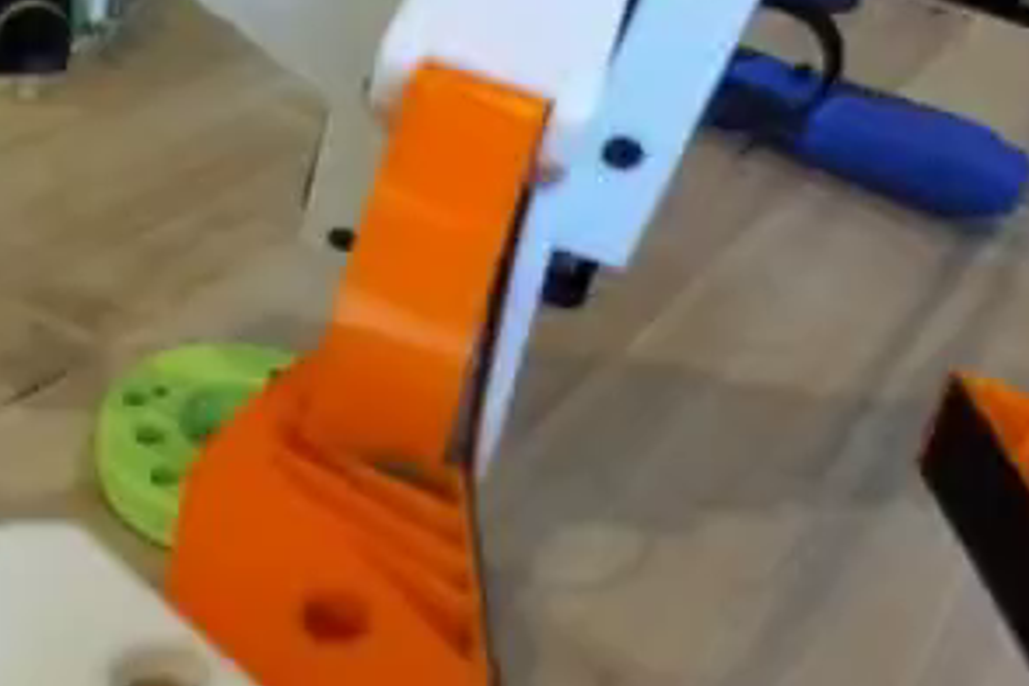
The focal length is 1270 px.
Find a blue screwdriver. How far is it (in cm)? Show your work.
Pixel: (894, 145)
Endpoints: (878, 189), (907, 103)
Apparent size = sqrt((907 - 878)**2 + (189 - 103)**2) = 91 px
Physical size ~ 4.4 cm
Distance = focal length * physical size / apparent size = 1270 * 4.4 / 91 = 61.4 cm
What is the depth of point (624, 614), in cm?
39.6
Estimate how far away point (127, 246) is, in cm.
52.8
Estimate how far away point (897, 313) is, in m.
0.560
